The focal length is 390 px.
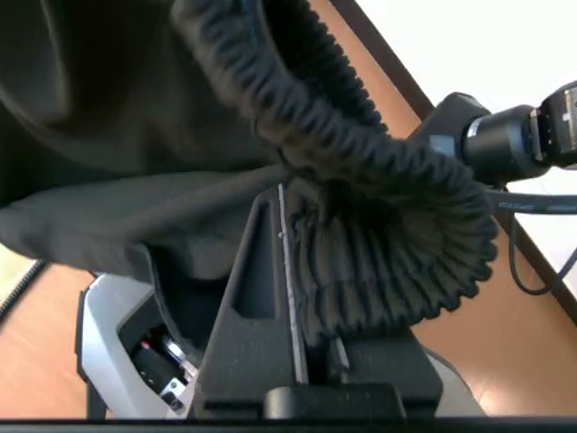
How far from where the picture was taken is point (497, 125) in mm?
456

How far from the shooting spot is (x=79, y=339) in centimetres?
73.7

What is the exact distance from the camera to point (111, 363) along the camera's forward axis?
733 mm

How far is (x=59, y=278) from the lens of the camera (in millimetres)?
945

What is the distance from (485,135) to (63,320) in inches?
38.68

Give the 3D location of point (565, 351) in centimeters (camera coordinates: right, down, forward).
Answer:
(115.0, 56.4, 169.1)

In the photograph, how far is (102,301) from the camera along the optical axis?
73.8 cm

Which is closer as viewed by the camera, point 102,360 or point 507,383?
point 102,360

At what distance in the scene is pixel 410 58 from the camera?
1.495 meters

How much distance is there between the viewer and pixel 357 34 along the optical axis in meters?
1.539

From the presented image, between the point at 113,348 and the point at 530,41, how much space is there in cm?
142.6

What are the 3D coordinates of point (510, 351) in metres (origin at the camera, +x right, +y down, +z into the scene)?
(0.828, 0.507, 1.511)

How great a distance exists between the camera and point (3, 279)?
91.9cm

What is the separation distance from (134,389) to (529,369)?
148.9 centimetres

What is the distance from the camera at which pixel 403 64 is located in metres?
1.528

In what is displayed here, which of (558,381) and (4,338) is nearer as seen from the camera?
(4,338)

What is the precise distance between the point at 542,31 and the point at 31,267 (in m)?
1.566

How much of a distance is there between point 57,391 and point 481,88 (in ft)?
5.273

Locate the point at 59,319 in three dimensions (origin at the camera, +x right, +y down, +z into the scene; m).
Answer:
(-0.567, 0.255, 0.935)

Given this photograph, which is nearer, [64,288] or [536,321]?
[64,288]

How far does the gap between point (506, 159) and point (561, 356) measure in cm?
164.4

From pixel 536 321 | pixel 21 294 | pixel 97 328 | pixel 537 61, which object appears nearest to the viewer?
pixel 97 328

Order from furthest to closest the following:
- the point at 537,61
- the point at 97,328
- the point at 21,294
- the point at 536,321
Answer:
1. the point at 536,321
2. the point at 537,61
3. the point at 21,294
4. the point at 97,328
